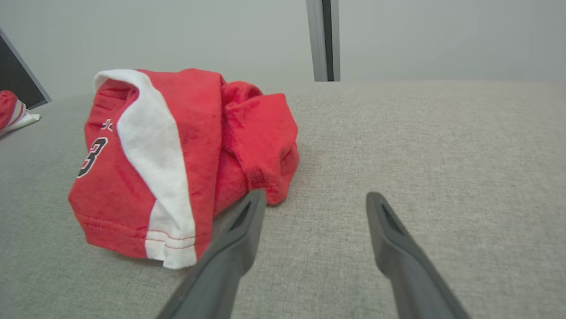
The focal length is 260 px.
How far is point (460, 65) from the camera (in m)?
0.602
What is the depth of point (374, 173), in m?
0.199
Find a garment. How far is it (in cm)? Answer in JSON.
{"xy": [191, 137], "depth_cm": 15.5}
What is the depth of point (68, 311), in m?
0.141
